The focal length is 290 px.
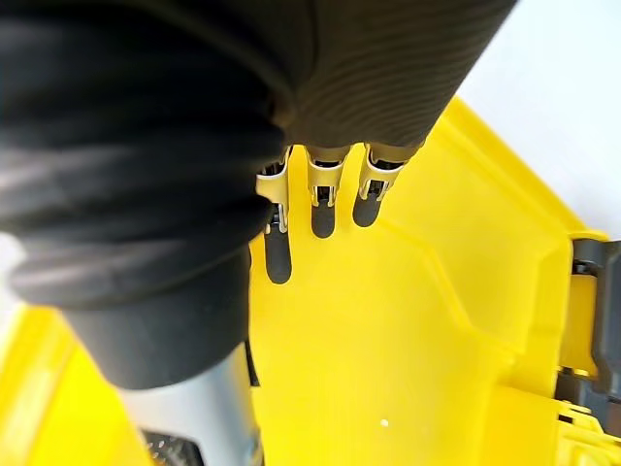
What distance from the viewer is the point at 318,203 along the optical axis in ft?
0.486

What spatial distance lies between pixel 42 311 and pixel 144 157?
0.097m

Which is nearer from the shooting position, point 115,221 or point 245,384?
point 115,221

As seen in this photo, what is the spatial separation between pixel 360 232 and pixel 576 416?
0.182 m

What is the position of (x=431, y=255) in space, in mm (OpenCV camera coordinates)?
(92, 8, 206)

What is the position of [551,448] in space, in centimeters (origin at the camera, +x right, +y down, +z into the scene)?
(15.6, 12.6, 17.8)

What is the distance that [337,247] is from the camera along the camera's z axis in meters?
0.169

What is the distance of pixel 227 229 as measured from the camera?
0.170 ft

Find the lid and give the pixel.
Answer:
[408, 319]

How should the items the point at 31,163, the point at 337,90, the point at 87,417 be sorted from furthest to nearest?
the point at 87,417, the point at 337,90, the point at 31,163

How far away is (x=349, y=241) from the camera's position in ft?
0.566

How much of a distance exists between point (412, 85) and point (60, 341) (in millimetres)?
140

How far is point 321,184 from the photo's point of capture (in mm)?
136

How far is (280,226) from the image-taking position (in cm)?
14.2

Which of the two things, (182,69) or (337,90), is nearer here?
(182,69)

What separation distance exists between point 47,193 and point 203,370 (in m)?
0.039

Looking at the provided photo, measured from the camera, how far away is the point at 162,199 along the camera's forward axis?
0.146ft

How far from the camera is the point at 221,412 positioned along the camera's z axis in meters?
0.060
